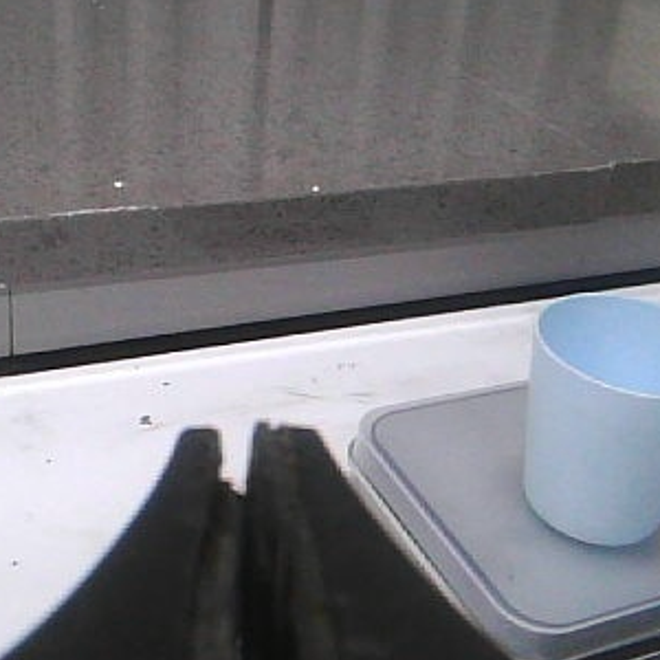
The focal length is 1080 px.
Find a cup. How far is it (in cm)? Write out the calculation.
Position in the image: (608, 489)
Edges: (607, 545), (641, 301)
Apparent span = √((641 - 607)² + (545 - 301)²) = 246 px
Physical span ≈ 10.1 cm
Depth = focal length · physical span / apparent span = 1080 · 10.1 / 246 = 44.3 cm
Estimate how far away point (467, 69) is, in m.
0.83
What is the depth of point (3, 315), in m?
0.58
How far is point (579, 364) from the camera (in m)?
0.45
